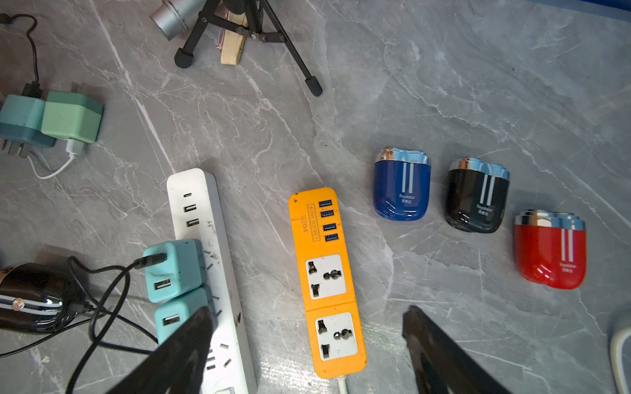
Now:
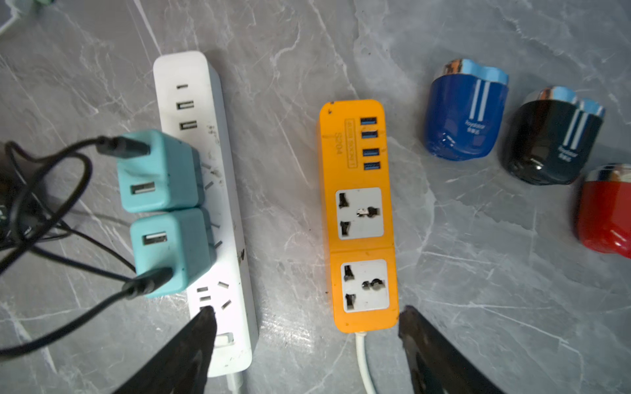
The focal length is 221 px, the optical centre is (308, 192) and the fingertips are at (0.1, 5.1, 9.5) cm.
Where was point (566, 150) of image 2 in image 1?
[483, 207]
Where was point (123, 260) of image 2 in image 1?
[146, 332]
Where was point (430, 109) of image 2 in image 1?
[375, 185]
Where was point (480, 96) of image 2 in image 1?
[407, 174]
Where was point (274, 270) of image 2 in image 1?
[266, 327]
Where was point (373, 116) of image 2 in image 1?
[328, 199]
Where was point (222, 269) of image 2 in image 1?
[223, 333]
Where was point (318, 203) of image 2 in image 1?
[296, 268]
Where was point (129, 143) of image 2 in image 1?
[153, 258]
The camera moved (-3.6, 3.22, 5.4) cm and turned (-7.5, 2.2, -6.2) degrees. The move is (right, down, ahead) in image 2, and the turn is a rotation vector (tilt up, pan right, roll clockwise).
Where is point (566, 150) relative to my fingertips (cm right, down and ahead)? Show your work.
Match in image 1: (483, 207)
Lens distortion: small
Corrected for the turn = (483, 207) rotated by (7.5, -2.2, 6.2) degrees = (468, 196)
Disparity in x = 468 − 566 = -98 px
Pixels from centre = 468 − 308 = 160 px
Depth = (focal length × move right − pixels from centre × move ahead) ÷ disparity = (221 × (-3.6) − 160 × 5.4) ÷ (-98) = (-795.6 − 864) ÷ (-98) = -1659.6 ÷ (-98) = 16.9 cm
Right of the camera ≈ 19.8 cm
Down from the camera ≈ -3.0 cm
From the fingertips = (right, down, depth) − fingertips = (19.8, -3.0, 16.9) − (0.1, 5.1, 9.5) = (19.7, -8.1, 7.4) cm
Would closing now pinch that exact spot? no
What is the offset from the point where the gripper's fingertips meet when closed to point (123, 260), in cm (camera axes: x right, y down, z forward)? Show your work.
Match in image 1: (146, 332)
Lens distortion: small, but non-square pixels can throw off triangulation
Estimated depth ≈ 16.8 cm
Right of the camera ≈ -14.1 cm
Down from the camera ≈ 4.8 cm
From the fingertips = (right, down, depth) − fingertips = (-14.1, 4.8, 16.8) − (0.1, 5.1, 9.5) = (-14.2, -0.3, 7.3) cm
Would closing now pinch that exact spot? no
